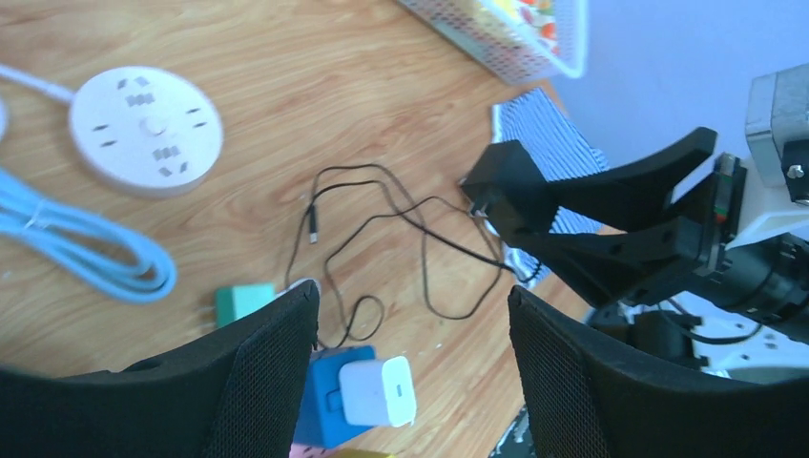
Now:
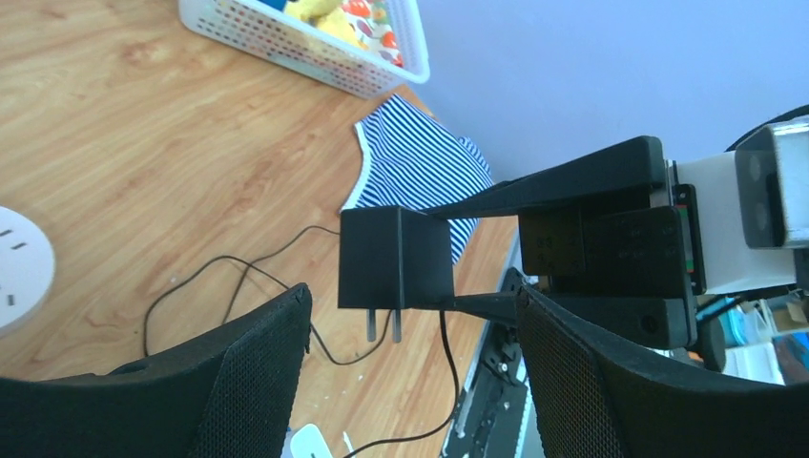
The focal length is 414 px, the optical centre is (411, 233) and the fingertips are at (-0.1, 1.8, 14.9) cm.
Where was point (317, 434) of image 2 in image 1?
[405, 366]
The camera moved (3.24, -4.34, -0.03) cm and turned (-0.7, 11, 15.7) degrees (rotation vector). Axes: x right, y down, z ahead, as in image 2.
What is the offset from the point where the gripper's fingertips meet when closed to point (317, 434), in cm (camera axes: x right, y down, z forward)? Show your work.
Same point in image 1: (405, 366)
Lens distortion: small
Without the rotation = (405, 366) rotated by (0.7, -11, -15.7) degrees = (362, 370)
Shift in y = 370 − 434 = -64 px
Pixels from centre = 370 − 233 = 137 px
Depth = (focal length × move down − pixels from centre × move ahead) ÷ shift = (414 × (-4.34) − 137 × (-0.03)) ÷ (-64) = (-1796.76 − (-4.11)) ÷ (-64) = -1792.65 ÷ (-64) = 28.0 cm
Right of the camera ≈ -6.5 cm
Down from the camera ≈ 13.8 cm
From the fingertips = (right, down, depth) − fingertips = (-6.5, 13.8, 28.0) − (-0.1, 1.8, 14.9) = (-6.4, 12.0, 13.1) cm
Between the fingers? no
